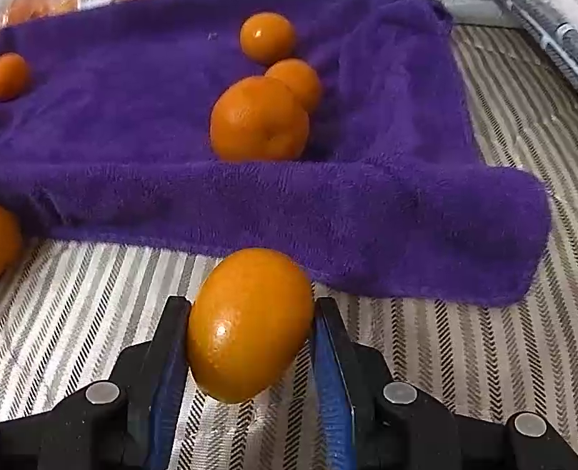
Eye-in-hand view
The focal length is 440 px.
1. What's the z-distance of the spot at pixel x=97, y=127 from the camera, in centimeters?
23.3 cm or so.
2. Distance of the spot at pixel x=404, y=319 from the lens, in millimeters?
It's 147 mm away.
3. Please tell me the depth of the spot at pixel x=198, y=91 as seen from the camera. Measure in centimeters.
24.4 cm.
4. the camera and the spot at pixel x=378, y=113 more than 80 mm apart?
yes
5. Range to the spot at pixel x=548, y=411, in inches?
It's roughly 4.6 in from the lens.
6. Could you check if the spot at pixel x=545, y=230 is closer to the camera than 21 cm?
yes
